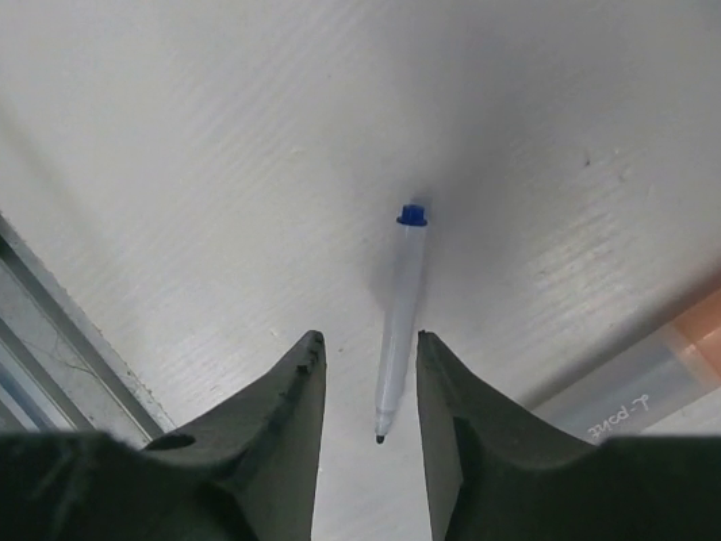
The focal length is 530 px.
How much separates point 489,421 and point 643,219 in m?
0.10

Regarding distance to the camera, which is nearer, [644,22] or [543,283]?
[644,22]

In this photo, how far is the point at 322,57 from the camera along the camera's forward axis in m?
0.16

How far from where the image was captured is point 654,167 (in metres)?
0.15

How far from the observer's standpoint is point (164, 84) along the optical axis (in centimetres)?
17.8

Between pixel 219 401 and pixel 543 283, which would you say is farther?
pixel 219 401

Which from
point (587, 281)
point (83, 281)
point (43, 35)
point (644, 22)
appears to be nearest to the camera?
point (644, 22)

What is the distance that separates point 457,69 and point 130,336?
0.16m

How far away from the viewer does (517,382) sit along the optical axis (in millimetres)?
177

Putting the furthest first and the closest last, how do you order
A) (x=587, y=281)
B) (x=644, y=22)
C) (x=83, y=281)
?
1. (x=83, y=281)
2. (x=587, y=281)
3. (x=644, y=22)

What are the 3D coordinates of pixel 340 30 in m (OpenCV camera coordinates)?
(-0.006, -0.072, 0.159)

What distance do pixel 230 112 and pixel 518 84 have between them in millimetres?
92

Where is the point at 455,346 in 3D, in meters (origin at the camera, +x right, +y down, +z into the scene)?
(0.032, 0.026, 0.179)

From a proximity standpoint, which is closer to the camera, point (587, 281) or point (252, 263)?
point (587, 281)

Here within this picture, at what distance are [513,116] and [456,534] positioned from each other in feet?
0.39

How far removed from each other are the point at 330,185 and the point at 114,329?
0.359 ft

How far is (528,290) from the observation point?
0.17m

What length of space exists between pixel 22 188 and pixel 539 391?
0.20m

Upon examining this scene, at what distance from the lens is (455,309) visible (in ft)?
0.57

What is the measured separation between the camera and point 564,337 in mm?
169

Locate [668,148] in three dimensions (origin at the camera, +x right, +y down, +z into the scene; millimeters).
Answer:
(88, -35, 146)

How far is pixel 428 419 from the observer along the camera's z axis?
114mm

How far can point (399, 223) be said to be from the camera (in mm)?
170
